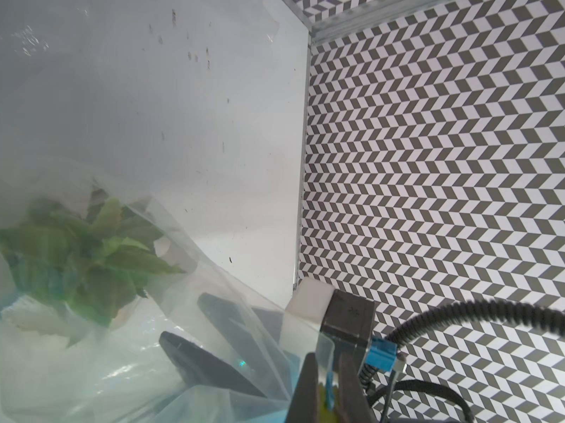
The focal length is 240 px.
What depth does the camera see the spot at pixel x=212, y=153 at? Answer in a sentence.
=> In this image, the depth of the spot at pixel x=212, y=153 is roughly 436 mm.
What depth does the camera see the spot at pixel x=531, y=34 at? Answer in a sentence.
=> In this image, the depth of the spot at pixel x=531, y=34 is roughly 376 mm.
What depth does the camera see the spot at pixel x=495, y=251 at? Answer in a sentence.
=> In this image, the depth of the spot at pixel x=495, y=251 is roughly 417 mm.
What depth does the camera see the spot at pixel x=210, y=192 at? Answer in a sentence.
=> In this image, the depth of the spot at pixel x=210, y=192 is roughly 442 mm.
